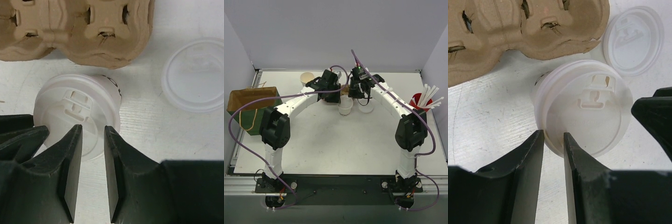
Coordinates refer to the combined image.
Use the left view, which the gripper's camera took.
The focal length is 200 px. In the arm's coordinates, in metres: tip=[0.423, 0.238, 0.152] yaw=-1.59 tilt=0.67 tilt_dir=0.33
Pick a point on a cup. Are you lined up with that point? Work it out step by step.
Cup: pixel (72, 106)
Going straight down, the gripper lands at: (99, 121)
Offset right in the image ≈ -0.025 m
Offset up in the image ≈ 0.011 m
Image right, in the arm's axes = (cos(yaw), sin(yaw)) = (cos(-1.59), sin(-1.59)) = (-0.019, -1.000)
Image up, in the arm's axes = (-sin(yaw), cos(yaw)) = (1.000, -0.019)
Move = offset right * image right + offset up * image up = -0.025 * (-0.019, -1.000) + 0.011 * (1.000, -0.019) = (0.011, 0.025) m
New position = tip + move = (0.423, 0.238) + (0.011, 0.025) = (0.434, 0.263) m
Distance to move = sqrt(0.011^2 + 0.025^2) = 0.027 m
Lined up (within 0.02 m)? 0.027 >= 0.02, so no
